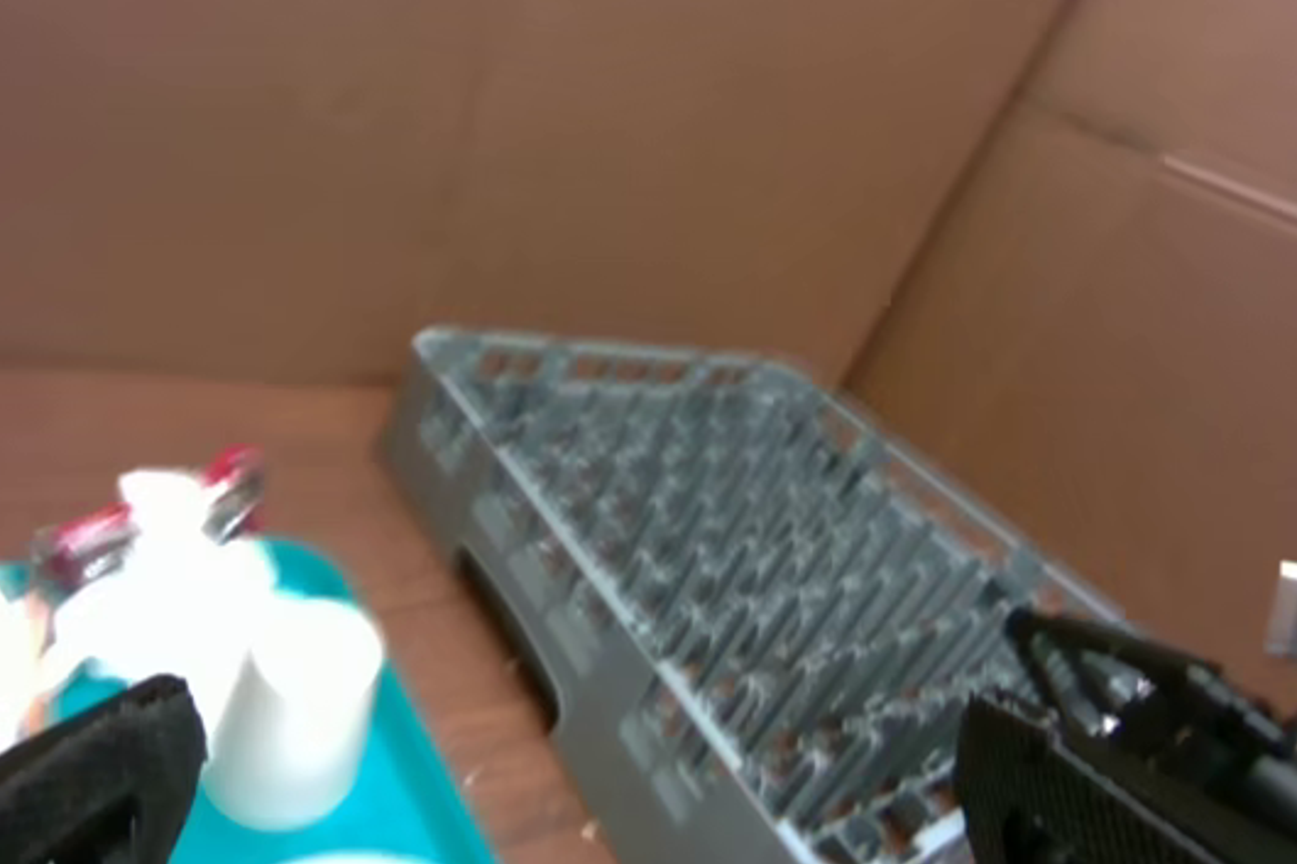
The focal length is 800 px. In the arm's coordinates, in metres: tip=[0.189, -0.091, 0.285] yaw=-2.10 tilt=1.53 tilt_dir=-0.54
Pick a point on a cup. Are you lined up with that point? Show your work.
Cup: at (294, 703)
Spot straight below the gripper: below the picture
Gap right in the picture ≈ -0.045 m
Gap up in the picture ≈ 0.178 m
Picture right, in the arm's axes = (cos(yaw), sin(yaw)) = (cos(-2.10), sin(-2.10)) = (-0.505, -0.863)
Picture up, in the arm's axes = (-sin(yaw), cos(yaw)) = (0.863, -0.505)
Move = gap right * picture right + gap up * picture up = -0.045 * (-0.505, -0.863) + 0.178 * (0.863, -0.505) = (0.176, -0.051) m
Goal = tip + move = (0.189, -0.091) + (0.176, -0.051) = (0.365, -0.142) m
Length of the move = sqrt(0.176^2 + (-0.051)^2) = 0.183 m
Lined up (within 0.02 m)? 0.183 >= 0.02, so no
